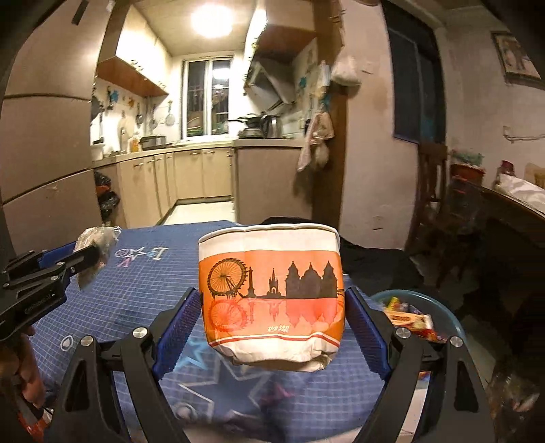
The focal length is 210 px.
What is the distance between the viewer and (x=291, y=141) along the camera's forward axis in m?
1.219

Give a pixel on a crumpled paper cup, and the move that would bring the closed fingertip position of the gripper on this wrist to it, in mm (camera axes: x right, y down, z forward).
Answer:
(272, 300), offset (-1, -2, -27)

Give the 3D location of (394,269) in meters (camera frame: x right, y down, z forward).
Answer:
(0.692, 0.209, 1.032)

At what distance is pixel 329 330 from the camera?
94mm

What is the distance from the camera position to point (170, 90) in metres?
2.335

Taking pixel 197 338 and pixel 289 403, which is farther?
pixel 197 338

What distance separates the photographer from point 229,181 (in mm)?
2700

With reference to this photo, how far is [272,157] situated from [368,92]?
729mm

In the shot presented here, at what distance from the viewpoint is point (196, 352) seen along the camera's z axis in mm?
244

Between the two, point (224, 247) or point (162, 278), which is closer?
point (224, 247)

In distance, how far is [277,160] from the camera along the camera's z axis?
49.83 inches

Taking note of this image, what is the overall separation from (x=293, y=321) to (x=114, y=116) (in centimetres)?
260.2

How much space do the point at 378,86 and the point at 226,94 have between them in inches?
100.39

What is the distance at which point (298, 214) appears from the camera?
1.446 metres

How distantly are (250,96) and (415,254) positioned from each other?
2938mm

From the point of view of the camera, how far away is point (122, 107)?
164.4 cm

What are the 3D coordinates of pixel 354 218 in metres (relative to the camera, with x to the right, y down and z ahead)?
(0.495, -0.087, 1.206)

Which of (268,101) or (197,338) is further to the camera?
(268,101)

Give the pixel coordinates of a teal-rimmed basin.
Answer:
(453, 320)
